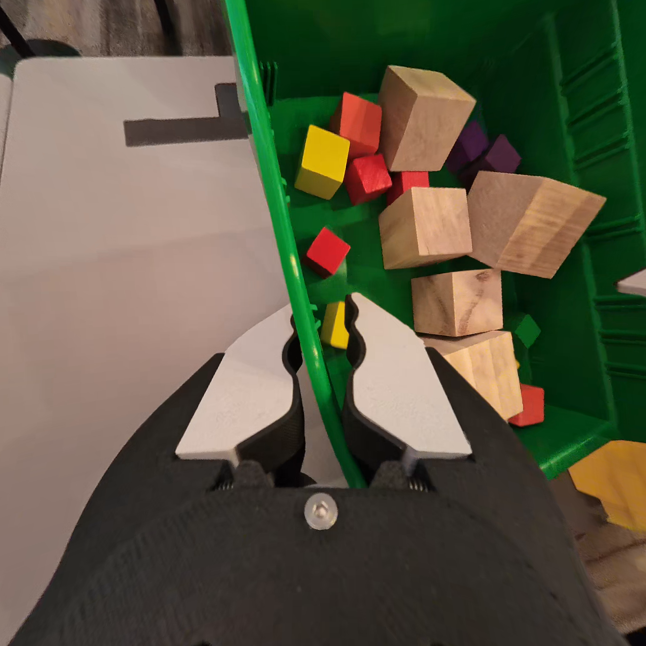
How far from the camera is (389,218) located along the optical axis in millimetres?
173

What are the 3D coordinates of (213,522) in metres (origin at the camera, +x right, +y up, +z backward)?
(-0.019, -0.035, -0.047)

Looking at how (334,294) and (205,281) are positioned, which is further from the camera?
(205,281)

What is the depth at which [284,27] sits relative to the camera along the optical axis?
0.131 meters

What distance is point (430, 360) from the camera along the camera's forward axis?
8.9 cm

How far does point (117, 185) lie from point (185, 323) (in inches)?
8.46

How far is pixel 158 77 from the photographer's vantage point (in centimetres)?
41.4

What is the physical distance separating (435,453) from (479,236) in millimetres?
154

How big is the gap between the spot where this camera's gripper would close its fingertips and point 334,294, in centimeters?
3.4

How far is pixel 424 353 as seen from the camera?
0.300ft

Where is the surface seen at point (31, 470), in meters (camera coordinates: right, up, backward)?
(-0.269, -0.137, -0.250)

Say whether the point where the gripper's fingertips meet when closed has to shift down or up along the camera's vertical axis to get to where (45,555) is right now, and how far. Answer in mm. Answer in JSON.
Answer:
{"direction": "down", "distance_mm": 210}

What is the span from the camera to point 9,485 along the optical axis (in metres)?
0.246

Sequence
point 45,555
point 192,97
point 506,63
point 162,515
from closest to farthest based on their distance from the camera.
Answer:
point 162,515, point 506,63, point 45,555, point 192,97

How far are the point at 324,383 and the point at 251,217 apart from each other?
32.6 centimetres

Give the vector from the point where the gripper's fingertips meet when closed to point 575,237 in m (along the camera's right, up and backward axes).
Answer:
(0.152, 0.042, -0.020)

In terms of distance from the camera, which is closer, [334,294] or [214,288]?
[334,294]

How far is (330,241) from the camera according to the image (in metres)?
0.158

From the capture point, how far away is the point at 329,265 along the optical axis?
158 mm

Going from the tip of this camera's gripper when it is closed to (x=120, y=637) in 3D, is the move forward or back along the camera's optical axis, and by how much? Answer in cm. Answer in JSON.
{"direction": "back", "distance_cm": 10.6}

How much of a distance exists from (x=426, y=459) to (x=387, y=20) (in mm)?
205

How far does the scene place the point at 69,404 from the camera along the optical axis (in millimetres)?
270

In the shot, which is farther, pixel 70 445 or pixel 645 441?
pixel 70 445

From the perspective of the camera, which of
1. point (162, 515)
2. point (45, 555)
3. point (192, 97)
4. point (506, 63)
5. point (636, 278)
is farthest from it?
point (192, 97)

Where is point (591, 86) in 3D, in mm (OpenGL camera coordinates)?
(153, 135, -154)

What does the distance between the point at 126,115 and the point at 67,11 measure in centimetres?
196.9

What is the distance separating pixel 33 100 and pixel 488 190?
59.1 cm
